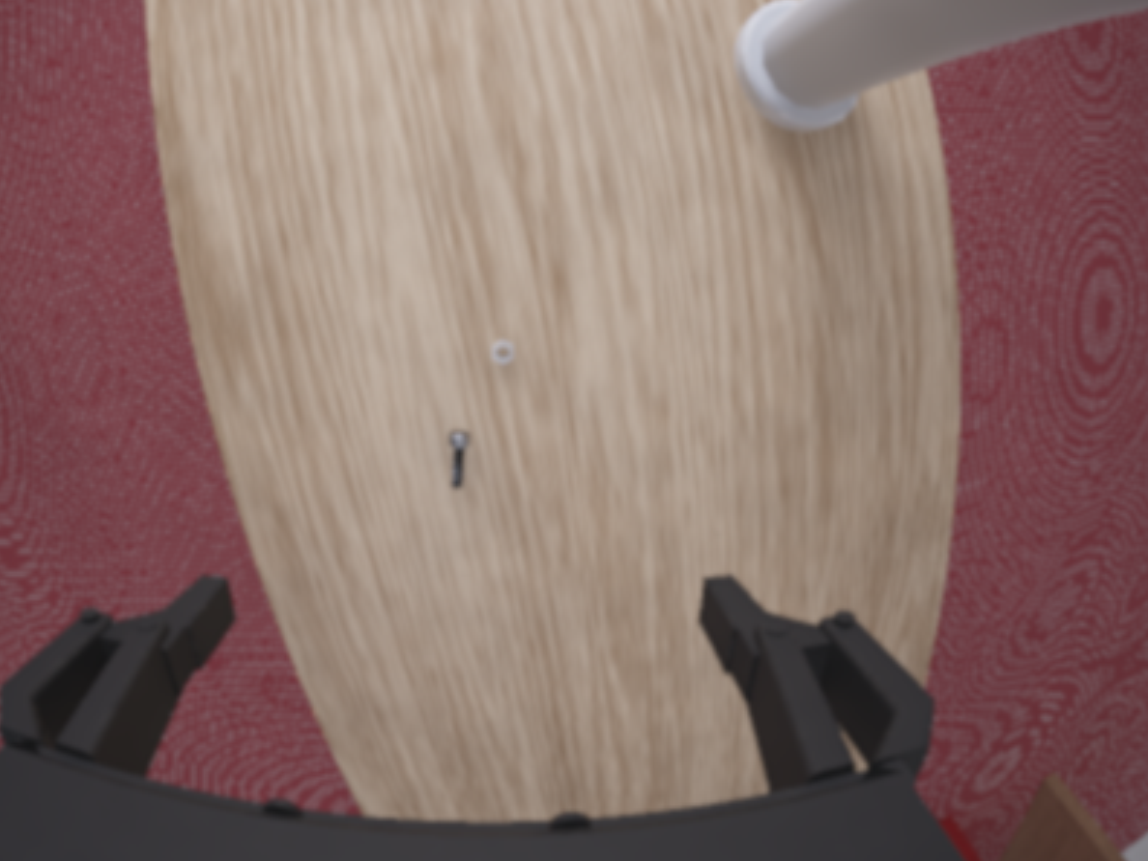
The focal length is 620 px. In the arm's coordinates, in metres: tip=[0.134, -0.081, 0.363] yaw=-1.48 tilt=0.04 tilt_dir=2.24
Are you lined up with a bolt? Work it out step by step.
Bolt: at (459, 444)
Where the gripper would land: (503, 365)
Gap right in the image ≈ -0.028 m
Gap up in the image ≈ -0.050 m
Image right, in the arm's axes = (cos(yaw), sin(yaw)) = (cos(-1.48), sin(-1.48)) = (0.091, -0.996)
Image up, in the arm's axes = (-sin(yaw), cos(yaw)) = (0.996, 0.091)
Move = gap right · image right + gap up · image up = -0.028 · (0.091, -0.996) + (-0.050) · (0.996, 0.091) = (-0.052, 0.023) m
New position = tip + move = (0.134, -0.081) + (-0.052, 0.023) = (0.082, -0.058) m
Length of the move = √((-0.052)² + 0.023²) = 0.057 m
Lined up (within 0.02 m)? 0.057 ≥ 0.02, so no
